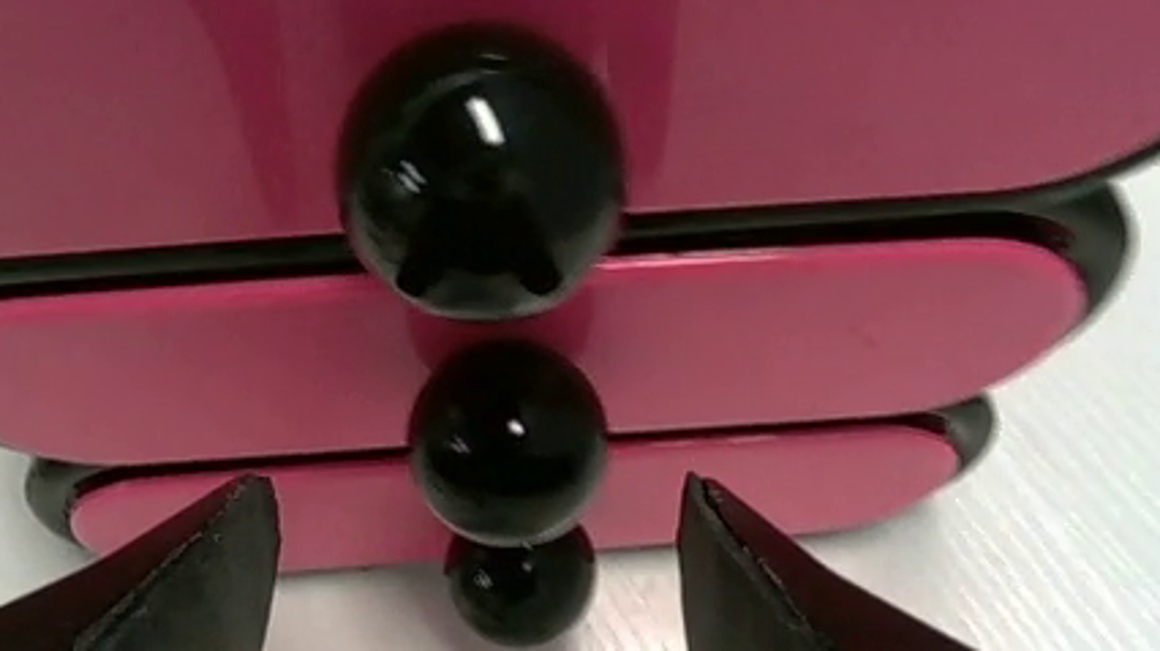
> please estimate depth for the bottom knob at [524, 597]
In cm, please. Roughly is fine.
Depth: 20 centimeters.
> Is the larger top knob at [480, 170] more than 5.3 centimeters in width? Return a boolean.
False
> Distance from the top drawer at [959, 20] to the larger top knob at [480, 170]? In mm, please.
Close to 55 millimeters.
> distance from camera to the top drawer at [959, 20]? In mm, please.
115 millimeters, roughly.
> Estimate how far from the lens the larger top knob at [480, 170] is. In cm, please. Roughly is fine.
It's 11 centimeters away.
